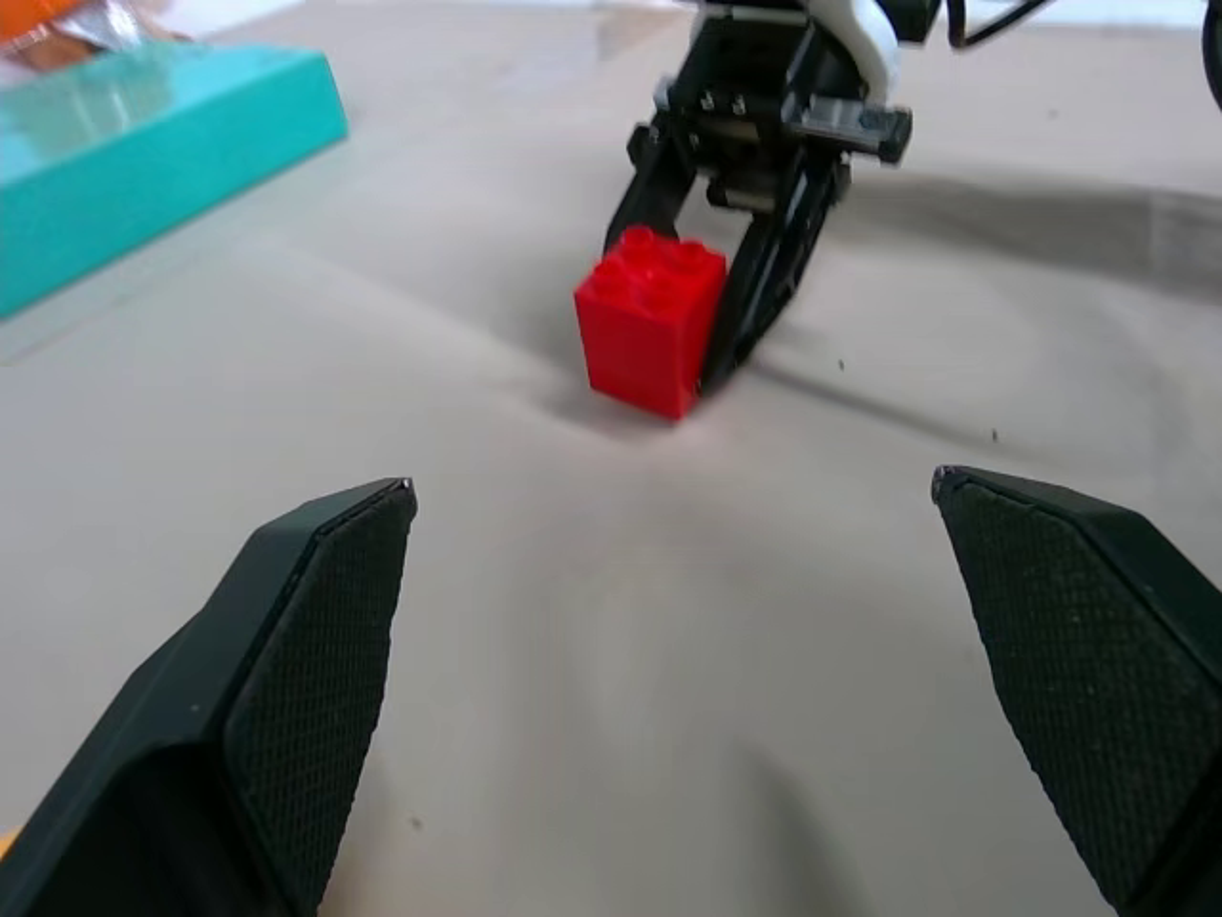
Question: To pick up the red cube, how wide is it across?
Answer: 37 millimetres.

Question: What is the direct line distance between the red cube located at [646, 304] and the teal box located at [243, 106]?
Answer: 301 millimetres.

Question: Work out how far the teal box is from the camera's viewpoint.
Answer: 379 millimetres.

